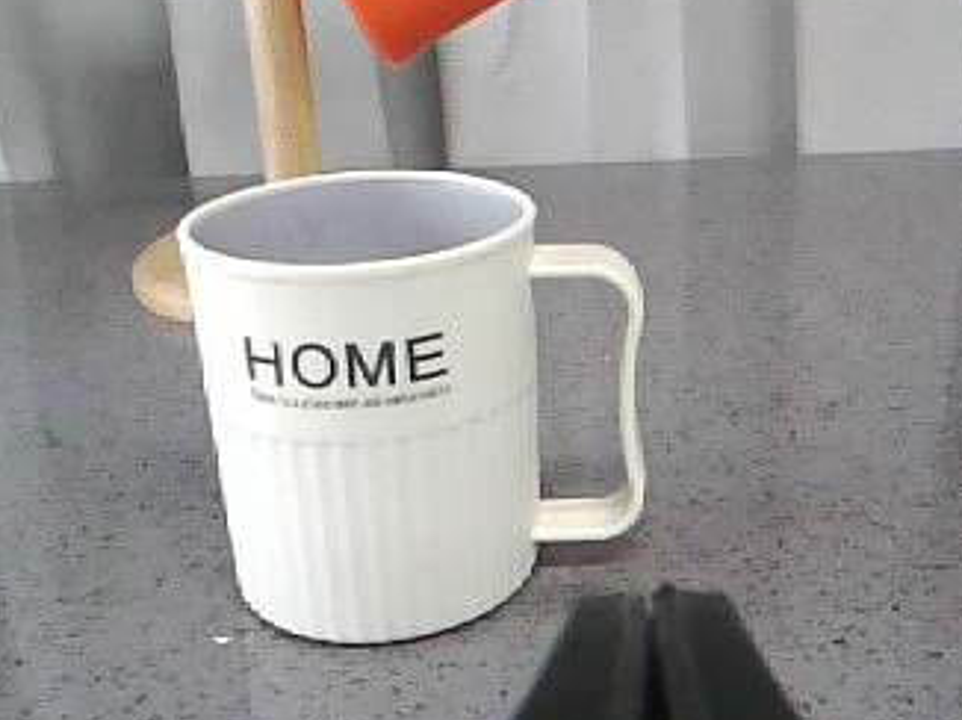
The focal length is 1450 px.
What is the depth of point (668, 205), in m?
0.676
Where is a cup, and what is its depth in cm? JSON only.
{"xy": [361, 296], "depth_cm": 30.8}
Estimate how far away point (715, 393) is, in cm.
47.9
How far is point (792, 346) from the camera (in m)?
0.515
